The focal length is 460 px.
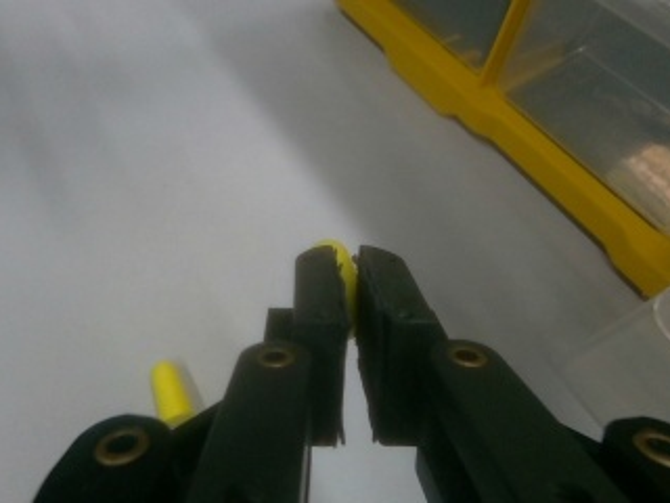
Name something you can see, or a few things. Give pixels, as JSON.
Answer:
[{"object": "small yellow plug", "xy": [350, 283]}]

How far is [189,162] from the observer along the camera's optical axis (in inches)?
9.24

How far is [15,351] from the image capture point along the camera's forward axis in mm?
179

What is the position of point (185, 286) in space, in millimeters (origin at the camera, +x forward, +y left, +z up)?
(200, 67, -15)

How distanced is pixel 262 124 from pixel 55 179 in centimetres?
11.2

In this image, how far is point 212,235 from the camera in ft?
0.701

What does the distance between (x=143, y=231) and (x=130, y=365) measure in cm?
6.5

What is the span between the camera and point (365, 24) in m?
0.280

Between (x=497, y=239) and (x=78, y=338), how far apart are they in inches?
7.65

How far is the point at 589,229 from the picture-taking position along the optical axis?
218 mm

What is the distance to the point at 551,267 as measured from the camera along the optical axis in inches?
8.60

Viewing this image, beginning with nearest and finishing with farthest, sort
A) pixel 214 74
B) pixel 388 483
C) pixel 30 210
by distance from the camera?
pixel 388 483, pixel 30 210, pixel 214 74

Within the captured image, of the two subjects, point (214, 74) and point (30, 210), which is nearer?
point (30, 210)

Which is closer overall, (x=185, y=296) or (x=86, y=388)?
(x=86, y=388)

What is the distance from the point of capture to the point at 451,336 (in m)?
0.198

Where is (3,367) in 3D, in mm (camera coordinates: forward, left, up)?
(175, 135, -47)

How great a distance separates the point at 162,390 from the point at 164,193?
10.2cm

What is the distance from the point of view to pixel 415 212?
229 millimetres
